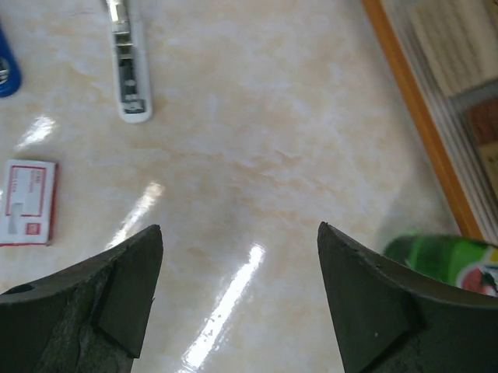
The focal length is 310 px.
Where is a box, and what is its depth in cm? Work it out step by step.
Pixel: (26, 217)
Edges: (25, 244), (31, 160)
Span in the image = sqrt((31 - 25)^2 + (244 - 160)^2) = 84 px
Real span: about 7.1 cm
Depth = focal length * real span / span in the image = 310 * 7.1 / 84 = 26.2 cm
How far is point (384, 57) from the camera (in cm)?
33.6
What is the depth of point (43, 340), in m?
0.059
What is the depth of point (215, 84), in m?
0.305
